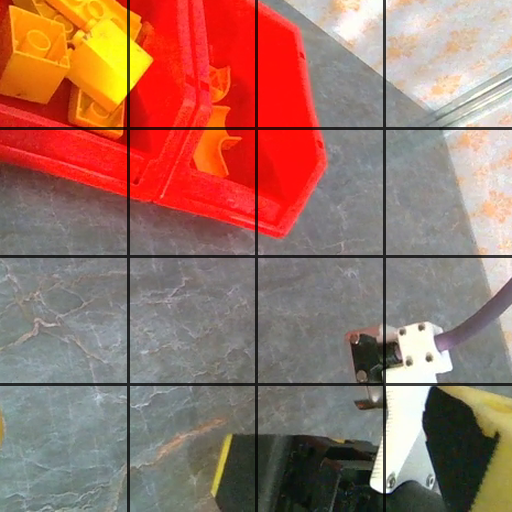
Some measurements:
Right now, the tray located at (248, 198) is 22.8 cm from the gripper tips.
